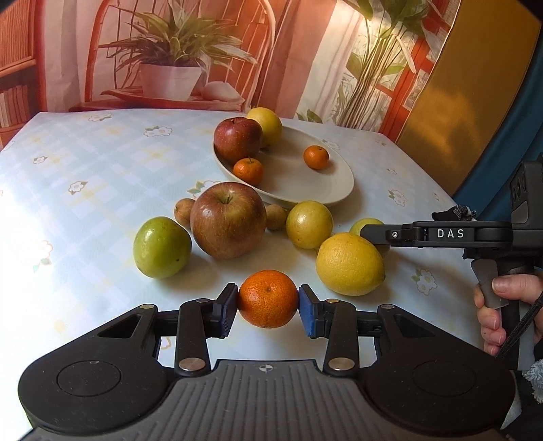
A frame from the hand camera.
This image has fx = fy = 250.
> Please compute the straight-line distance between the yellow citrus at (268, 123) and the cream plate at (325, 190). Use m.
0.121 metres
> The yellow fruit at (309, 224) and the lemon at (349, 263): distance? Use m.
0.054 metres
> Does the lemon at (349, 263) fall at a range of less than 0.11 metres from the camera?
no
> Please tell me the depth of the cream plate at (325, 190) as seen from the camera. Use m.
0.334 metres
